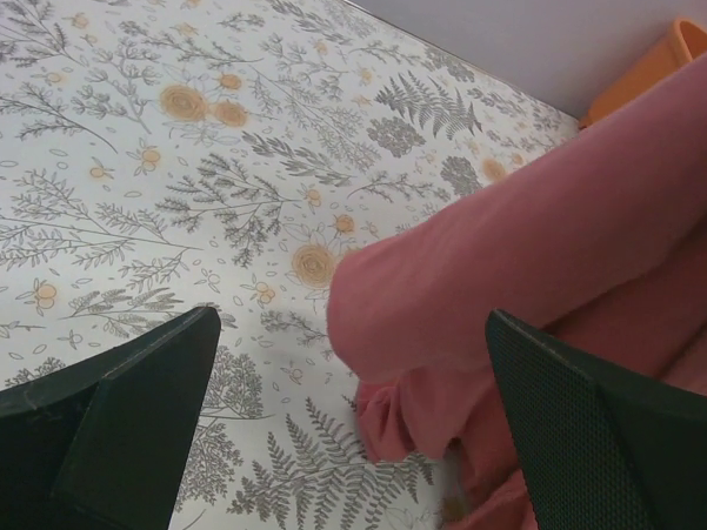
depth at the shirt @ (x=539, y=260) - 18.3 centimetres
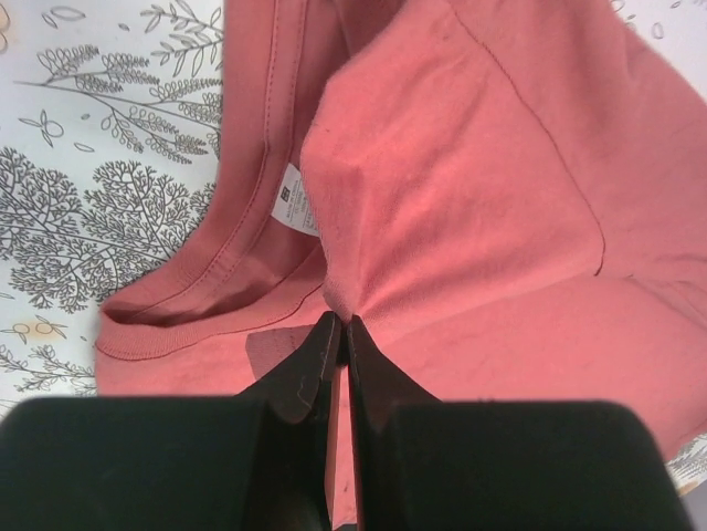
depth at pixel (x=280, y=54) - 16.0 centimetres
